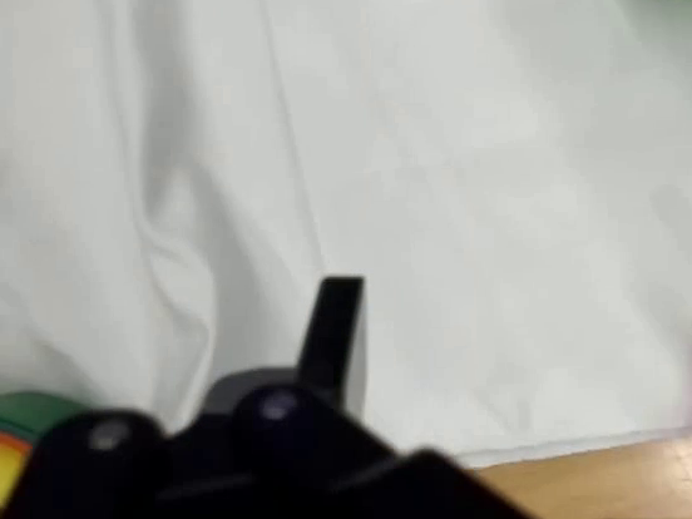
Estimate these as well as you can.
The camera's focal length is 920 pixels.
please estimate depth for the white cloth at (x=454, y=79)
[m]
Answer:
About 0.417 metres.
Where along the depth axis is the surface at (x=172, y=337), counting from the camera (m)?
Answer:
About 0.466 metres.
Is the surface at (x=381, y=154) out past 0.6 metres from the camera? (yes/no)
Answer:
No.
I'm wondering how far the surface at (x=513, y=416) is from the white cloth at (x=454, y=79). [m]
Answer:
About 0.167 metres.
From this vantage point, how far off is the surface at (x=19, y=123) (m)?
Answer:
About 0.453 metres.
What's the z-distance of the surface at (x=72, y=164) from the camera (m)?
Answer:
About 0.454 metres.
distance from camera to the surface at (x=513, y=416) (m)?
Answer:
About 0.451 metres.
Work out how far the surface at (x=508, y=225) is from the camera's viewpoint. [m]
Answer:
About 0.428 metres.
